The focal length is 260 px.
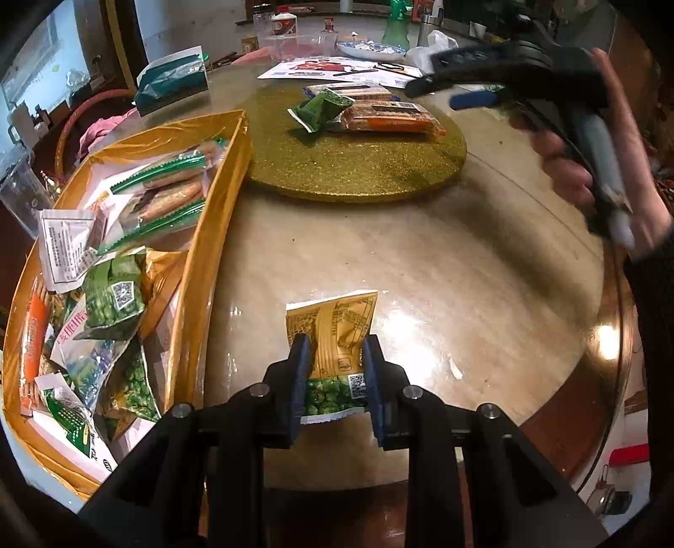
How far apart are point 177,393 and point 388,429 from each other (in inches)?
3.35

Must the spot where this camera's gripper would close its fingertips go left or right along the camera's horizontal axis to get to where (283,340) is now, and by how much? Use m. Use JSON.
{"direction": "left", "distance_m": 0.034}

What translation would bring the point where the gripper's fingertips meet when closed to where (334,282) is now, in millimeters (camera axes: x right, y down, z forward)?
(0, -32, 62)

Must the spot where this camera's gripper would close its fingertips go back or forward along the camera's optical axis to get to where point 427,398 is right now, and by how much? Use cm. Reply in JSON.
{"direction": "back", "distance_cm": 5.9}

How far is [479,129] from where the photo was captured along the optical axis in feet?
1.081

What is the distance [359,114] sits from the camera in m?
0.234

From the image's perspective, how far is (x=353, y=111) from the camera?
23.7 cm

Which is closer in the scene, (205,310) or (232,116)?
(205,310)

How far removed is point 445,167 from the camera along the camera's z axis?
9.43 inches

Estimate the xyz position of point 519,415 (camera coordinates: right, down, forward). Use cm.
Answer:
(14.1, 10.5, 13.9)

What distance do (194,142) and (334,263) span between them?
0.192m

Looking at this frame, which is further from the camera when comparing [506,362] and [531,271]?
[531,271]

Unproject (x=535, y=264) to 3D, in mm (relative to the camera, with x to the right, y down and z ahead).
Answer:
(205, -14, 206)

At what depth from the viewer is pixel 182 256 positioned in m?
0.140

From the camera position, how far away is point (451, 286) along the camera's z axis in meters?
0.193

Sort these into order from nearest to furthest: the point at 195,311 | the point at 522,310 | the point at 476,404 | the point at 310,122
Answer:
the point at 195,311
the point at 476,404
the point at 522,310
the point at 310,122

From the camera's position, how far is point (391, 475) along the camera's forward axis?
0.414 ft

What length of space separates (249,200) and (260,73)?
0.405m

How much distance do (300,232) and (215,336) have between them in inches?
4.27

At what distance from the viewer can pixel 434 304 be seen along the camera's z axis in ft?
0.607

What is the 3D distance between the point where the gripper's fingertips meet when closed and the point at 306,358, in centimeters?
2.9

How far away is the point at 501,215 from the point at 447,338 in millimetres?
164

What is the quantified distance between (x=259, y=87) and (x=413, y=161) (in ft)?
1.170

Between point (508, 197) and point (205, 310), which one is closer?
point (205, 310)

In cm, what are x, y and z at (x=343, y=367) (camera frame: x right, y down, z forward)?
(0.4, 3.9, 11.0)

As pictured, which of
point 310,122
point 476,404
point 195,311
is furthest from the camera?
point 310,122

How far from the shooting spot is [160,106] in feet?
1.016
